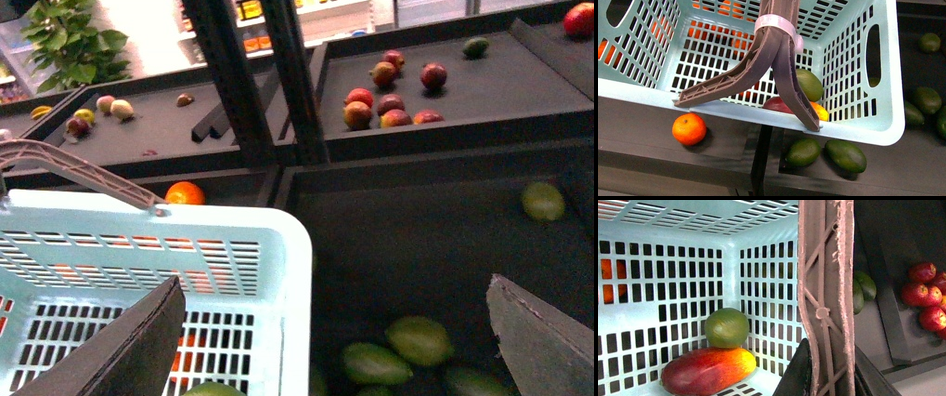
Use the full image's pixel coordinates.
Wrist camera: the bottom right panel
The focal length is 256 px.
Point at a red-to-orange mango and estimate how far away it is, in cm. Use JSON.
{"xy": [708, 370], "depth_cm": 30.9}
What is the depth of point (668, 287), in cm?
32.9
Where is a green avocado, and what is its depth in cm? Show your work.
Location: (728, 327)
Edge pixels: (704, 327), (749, 327)
Size in pixels = 749 − 704 = 45 px
True size ≈ 5.8 cm
Depth = focal length × true size / size in pixels = 256 × 5.8 / 45 = 33.0 cm
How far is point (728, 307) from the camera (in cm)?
35.0
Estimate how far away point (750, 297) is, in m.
0.369
